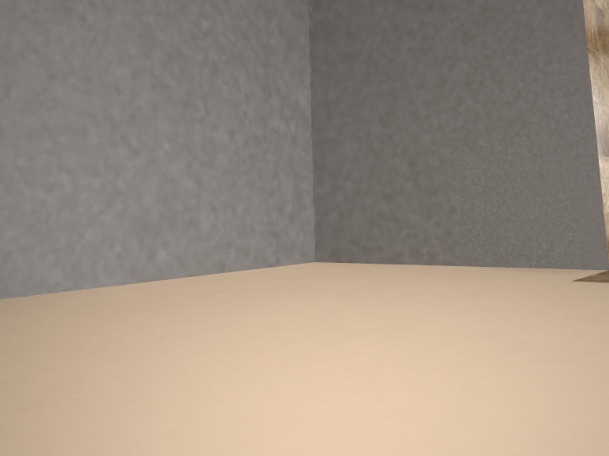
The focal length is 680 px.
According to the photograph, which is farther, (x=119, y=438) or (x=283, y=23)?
(x=283, y=23)

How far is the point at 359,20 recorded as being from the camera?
5.41 metres

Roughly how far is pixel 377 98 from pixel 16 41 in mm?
2743

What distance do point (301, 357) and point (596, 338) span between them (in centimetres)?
91

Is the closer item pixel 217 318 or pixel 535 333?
pixel 535 333

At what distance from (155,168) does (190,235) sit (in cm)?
54

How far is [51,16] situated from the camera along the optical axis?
3.87 m

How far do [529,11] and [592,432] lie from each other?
152 inches

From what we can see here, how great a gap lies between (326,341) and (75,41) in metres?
2.71

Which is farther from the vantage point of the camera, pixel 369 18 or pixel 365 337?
pixel 369 18

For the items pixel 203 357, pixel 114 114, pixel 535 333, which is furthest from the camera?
pixel 114 114

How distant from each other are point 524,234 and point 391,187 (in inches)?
42.9

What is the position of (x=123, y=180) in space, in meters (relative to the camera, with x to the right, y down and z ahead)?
(-1.14, -0.30, 4.30)

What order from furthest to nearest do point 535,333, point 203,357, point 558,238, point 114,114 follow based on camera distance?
point 558,238
point 114,114
point 535,333
point 203,357

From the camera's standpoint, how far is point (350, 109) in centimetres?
551

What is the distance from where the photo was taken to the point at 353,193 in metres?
5.53

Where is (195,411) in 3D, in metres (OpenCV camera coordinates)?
(-0.23, 0.37, 1.52)

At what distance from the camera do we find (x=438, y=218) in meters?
5.05

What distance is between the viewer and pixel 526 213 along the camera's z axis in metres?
4.63

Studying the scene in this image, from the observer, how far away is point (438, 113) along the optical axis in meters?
5.00

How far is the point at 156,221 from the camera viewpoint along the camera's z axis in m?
4.51

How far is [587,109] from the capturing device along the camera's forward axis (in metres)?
4.33

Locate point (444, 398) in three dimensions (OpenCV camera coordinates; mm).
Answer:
(302, 360, 1559)
